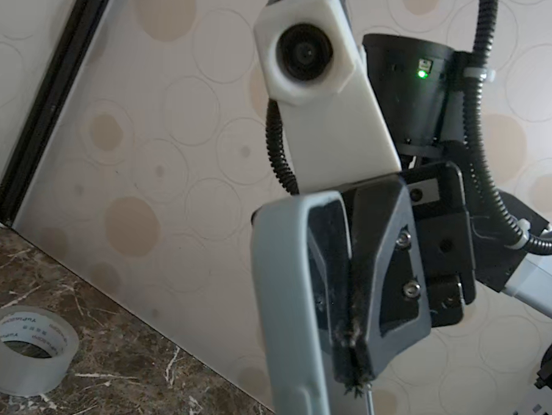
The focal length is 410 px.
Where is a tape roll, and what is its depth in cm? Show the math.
Location: (17, 374)
Opposite edges: (4, 393), (44, 310)
Apparent size = √((44 − 4)² + (393 − 310)²) = 92 px
True size ≈ 10.2 cm
Distance = focal length × true size / apparent size = 410 × 10.2 / 92 = 45.5 cm
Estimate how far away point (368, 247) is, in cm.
14.4
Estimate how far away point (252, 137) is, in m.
0.691
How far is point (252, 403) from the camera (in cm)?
70.4
